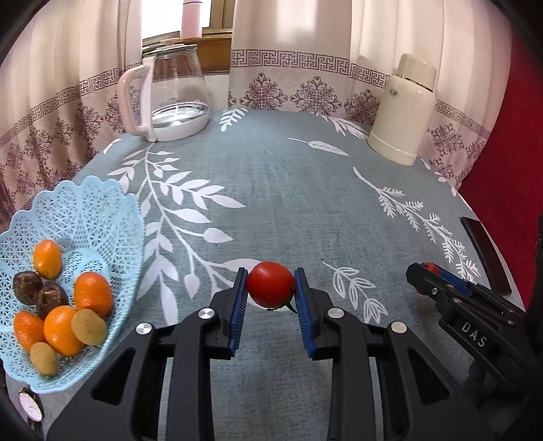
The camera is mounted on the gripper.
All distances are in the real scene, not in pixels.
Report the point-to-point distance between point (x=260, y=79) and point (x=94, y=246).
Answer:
About 53.2 centimeters
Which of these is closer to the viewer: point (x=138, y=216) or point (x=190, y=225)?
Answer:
Point (x=138, y=216)
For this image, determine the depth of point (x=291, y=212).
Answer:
About 23.1 centimeters
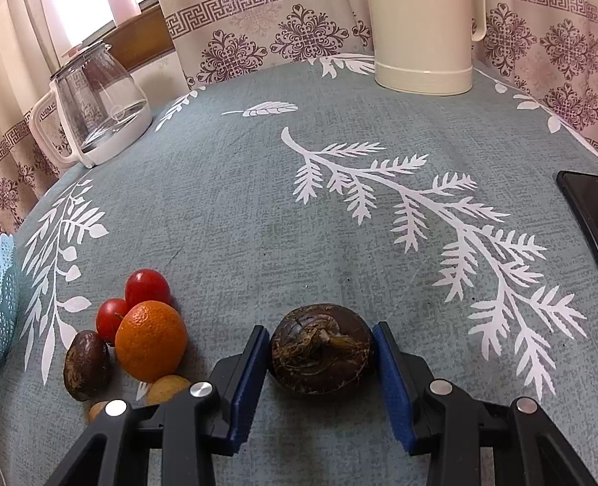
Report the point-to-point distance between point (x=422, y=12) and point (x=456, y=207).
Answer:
About 22.9 centimeters
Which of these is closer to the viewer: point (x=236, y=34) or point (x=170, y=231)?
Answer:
Point (x=170, y=231)
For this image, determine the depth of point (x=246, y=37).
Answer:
About 46.5 centimeters
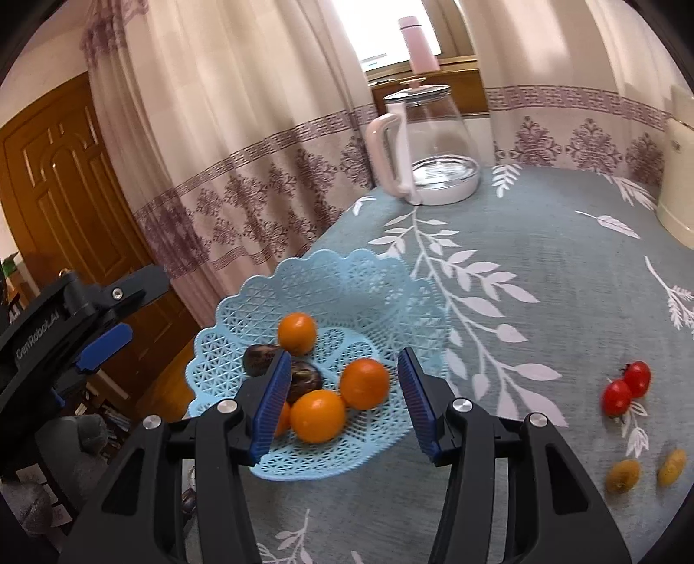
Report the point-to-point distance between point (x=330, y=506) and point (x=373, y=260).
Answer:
About 21.5 centimeters
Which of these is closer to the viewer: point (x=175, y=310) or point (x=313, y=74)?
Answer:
Point (x=313, y=74)
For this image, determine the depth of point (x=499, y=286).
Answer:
About 23.7 centimeters
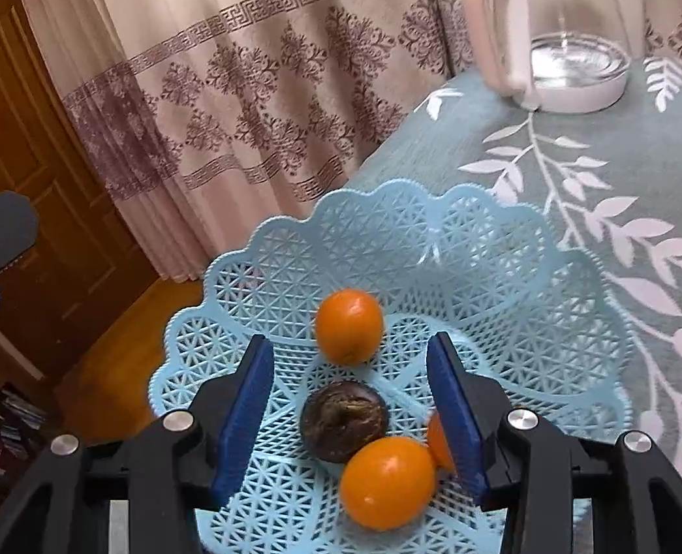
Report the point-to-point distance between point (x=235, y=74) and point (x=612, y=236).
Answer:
About 91.9 centimeters
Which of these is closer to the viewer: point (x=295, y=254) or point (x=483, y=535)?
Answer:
Point (x=483, y=535)
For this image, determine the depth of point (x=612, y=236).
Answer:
About 21.7 centimeters
